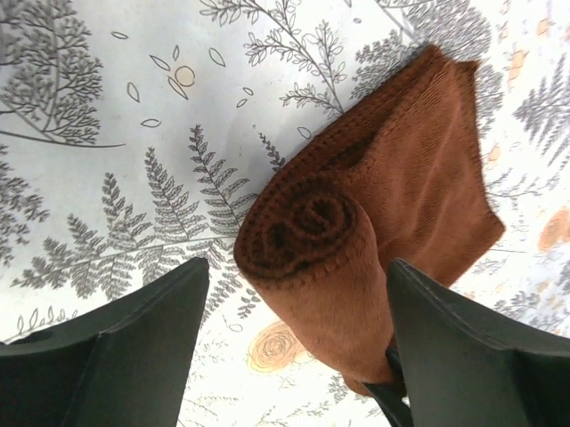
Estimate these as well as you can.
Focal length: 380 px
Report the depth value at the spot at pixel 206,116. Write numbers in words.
One hundred fifty-four millimetres.

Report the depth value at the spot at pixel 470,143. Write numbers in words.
Two hundred thirty-four millimetres.

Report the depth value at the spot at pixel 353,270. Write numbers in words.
One hundred sixty-one millimetres.

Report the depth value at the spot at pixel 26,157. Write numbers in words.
One hundred thirty-one millimetres.

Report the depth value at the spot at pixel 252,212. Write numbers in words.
One hundred seventy-two millimetres.

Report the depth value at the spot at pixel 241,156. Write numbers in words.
One hundred sixty-eight millimetres.

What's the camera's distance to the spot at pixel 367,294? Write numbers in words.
One hundred seventy-one millimetres.

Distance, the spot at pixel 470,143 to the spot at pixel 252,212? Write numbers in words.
One hundred fifty-one millimetres.

